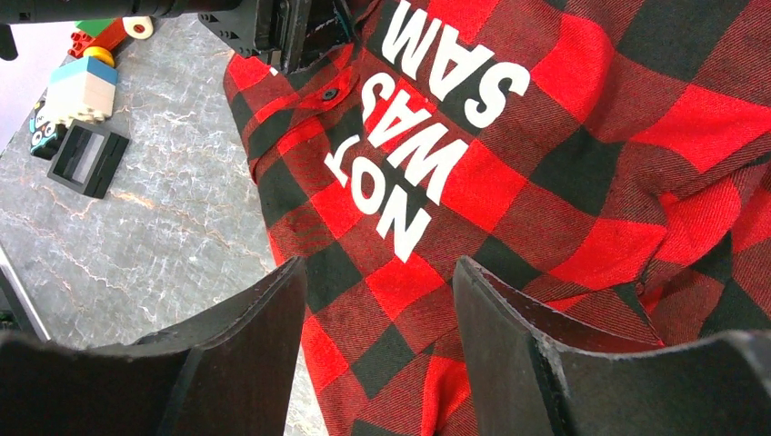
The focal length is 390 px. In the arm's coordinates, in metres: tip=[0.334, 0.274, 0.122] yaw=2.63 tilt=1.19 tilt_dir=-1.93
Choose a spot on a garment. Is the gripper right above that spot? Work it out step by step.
Garment: at (563, 163)
Going straight down, the gripper lands at: (429, 283)
Gap right in the image: about 0.074 m
Gap up in the image: about 0.054 m
Image right, in the arm's axes = (cos(yaw), sin(yaw)) = (cos(2.63), sin(2.63)) = (-0.872, 0.490)
Image up, in the arm's axes = (-sin(yaw), cos(yaw)) = (-0.490, -0.872)
Move = gap right * image right + gap up * image up = 0.074 * (-0.872, 0.490) + 0.054 * (-0.490, -0.872) = (-0.091, -0.011) m
Target = tip + move = (0.334, 0.274) + (-0.091, -0.011) = (0.243, 0.263) m
Length of the move = sqrt((-0.091)^2 + (-0.011)^2) = 0.092 m
Lined up (within 0.02 m)? 0.092 >= 0.02, so no
